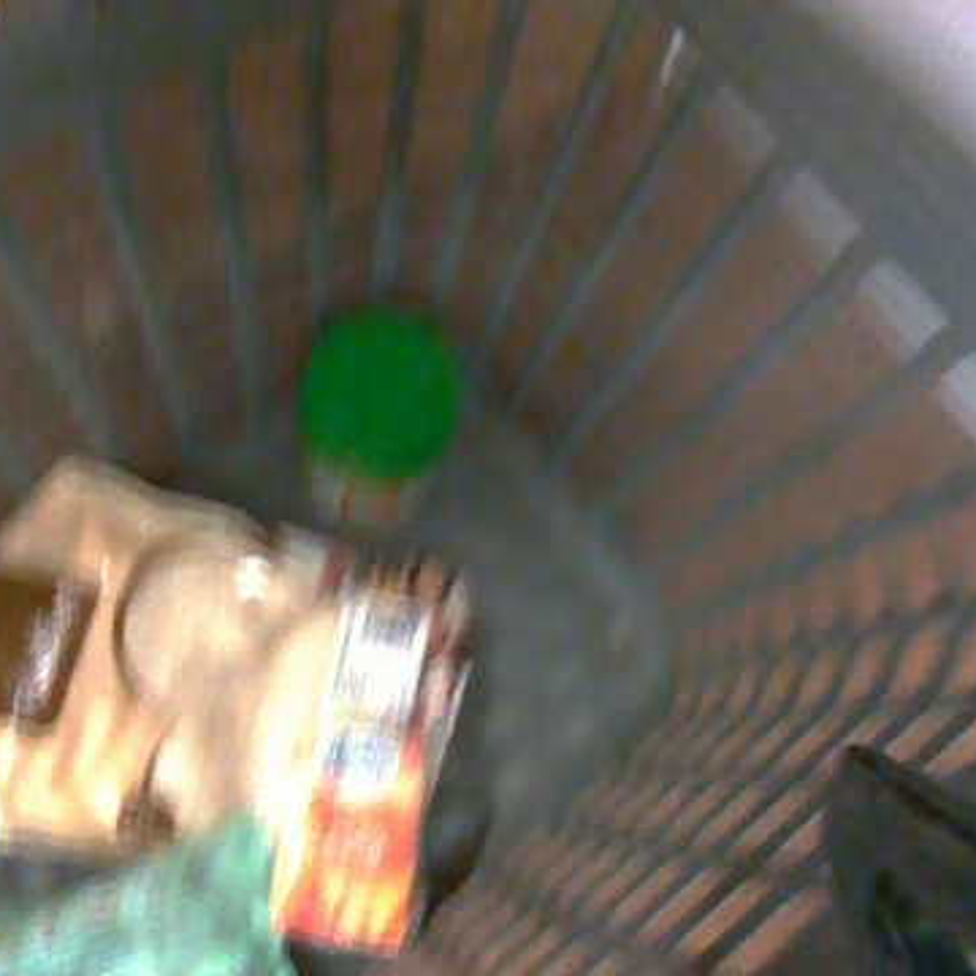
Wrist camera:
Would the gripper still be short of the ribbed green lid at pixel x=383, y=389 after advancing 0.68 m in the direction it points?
No

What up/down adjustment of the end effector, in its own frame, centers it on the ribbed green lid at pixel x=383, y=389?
0.052 m down

